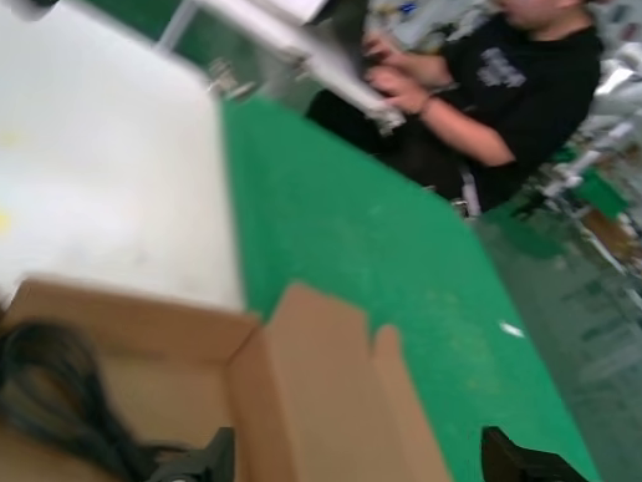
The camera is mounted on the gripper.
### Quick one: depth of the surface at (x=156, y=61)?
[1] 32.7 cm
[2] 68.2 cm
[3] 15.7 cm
2

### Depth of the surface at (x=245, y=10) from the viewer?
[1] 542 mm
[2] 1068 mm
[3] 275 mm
2

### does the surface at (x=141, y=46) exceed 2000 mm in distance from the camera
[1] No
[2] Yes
1

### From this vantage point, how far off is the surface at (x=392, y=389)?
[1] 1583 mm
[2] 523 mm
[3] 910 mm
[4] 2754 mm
2

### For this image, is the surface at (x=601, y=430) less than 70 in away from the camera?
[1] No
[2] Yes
1

